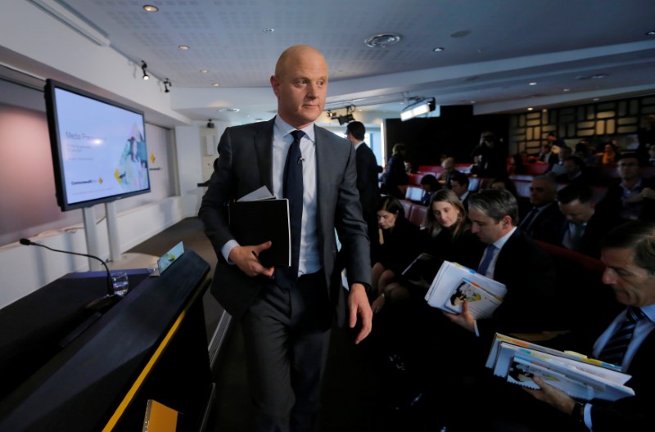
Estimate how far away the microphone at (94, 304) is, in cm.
114.6
